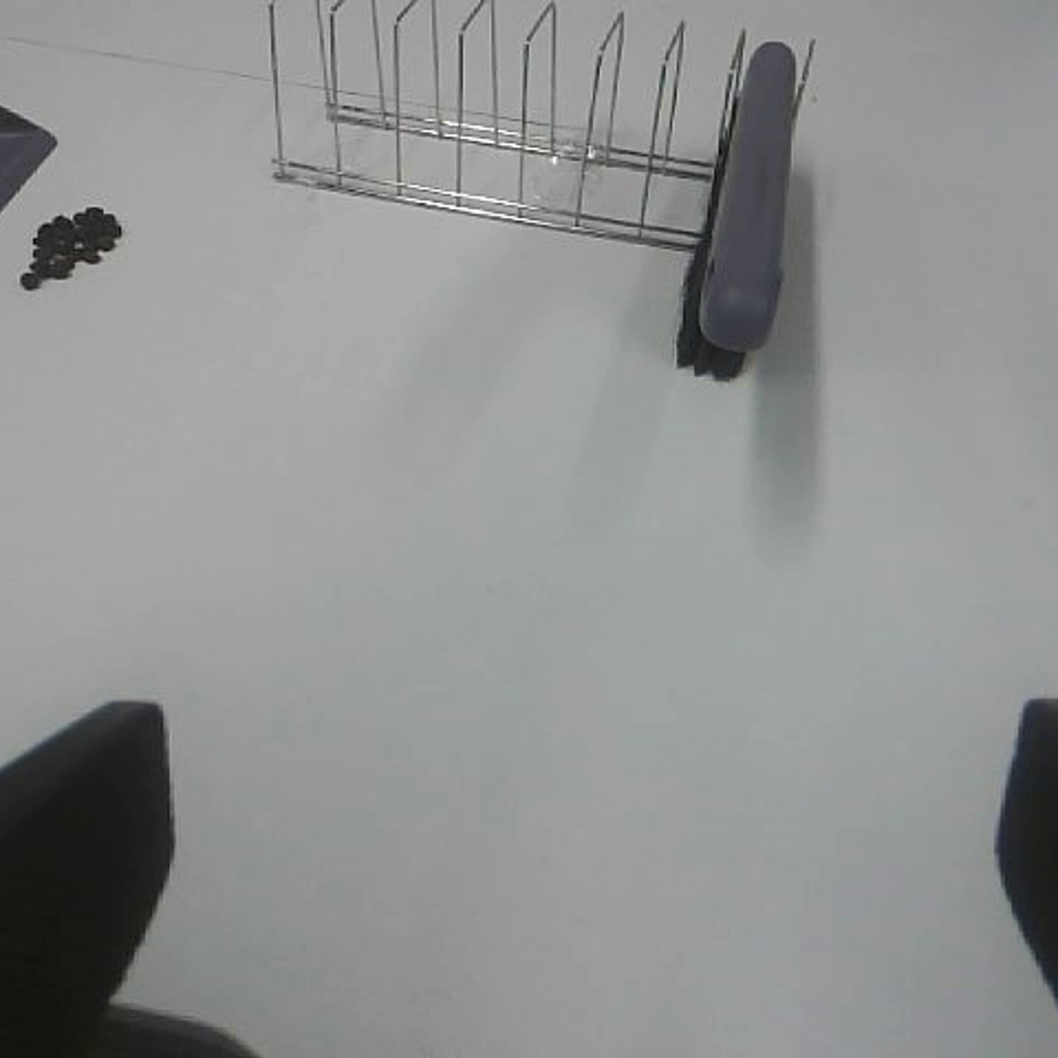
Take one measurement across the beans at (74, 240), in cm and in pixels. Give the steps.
Real span ≈ 5.4 cm
Edges: (28, 265), (116, 218)
Span in pixels = √((116 - 28)² + (265 - 218)²) = 100 px
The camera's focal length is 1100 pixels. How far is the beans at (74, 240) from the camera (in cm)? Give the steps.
Depth = focal length · real span / span in pixels = 1100 · 5.4 / 100 = 59.4 cm
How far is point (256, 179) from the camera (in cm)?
65.8
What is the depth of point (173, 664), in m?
0.419
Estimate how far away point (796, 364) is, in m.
0.577
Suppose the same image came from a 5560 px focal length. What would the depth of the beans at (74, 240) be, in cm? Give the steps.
Depth = focal length · real span / span in pixels = 5560 · 5.4 / 100 = 300.2 cm
